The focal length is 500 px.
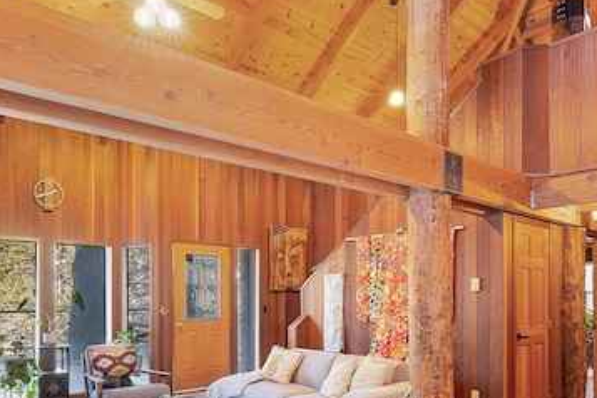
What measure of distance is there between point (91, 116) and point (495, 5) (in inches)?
279

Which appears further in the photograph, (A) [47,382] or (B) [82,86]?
(A) [47,382]

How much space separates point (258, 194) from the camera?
8.13 metres

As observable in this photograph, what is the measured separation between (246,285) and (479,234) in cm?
412

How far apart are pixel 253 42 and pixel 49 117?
16.2 feet

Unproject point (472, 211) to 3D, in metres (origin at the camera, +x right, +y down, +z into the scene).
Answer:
(1.58, 0.14, 4.72)

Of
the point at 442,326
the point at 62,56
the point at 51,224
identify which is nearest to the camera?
the point at 62,56

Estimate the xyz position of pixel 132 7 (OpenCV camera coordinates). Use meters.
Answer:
(-1.91, -2.15, 5.86)

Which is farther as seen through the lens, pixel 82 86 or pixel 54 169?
pixel 54 169

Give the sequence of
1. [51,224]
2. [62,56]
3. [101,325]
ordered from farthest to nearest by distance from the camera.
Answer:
[101,325] → [51,224] → [62,56]

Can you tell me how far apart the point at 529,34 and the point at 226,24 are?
485 cm

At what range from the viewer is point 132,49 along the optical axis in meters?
2.24

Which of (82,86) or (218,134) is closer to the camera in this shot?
(82,86)

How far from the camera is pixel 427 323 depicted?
382 centimetres

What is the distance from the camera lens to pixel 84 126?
90.3 inches

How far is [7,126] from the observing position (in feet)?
19.7

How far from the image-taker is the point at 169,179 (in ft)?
23.1

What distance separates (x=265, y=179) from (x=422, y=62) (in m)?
4.52

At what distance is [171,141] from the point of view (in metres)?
2.55

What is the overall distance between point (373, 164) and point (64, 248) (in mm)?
5667

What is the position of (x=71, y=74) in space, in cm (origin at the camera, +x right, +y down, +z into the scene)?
(-93, -50, 202)

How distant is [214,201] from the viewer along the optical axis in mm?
7536

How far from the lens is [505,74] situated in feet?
17.1
